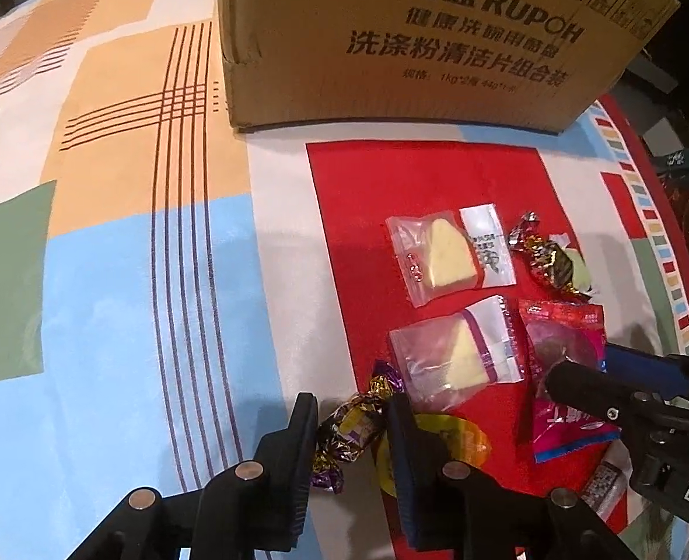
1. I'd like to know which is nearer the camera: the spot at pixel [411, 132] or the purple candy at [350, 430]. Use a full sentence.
Of the spot at pixel [411, 132] and the purple candy at [350, 430], the one in front from the camera's view is the purple candy at [350, 430].
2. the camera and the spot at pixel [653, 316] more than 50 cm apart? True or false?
false
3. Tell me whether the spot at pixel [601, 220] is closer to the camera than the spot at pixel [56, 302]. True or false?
false
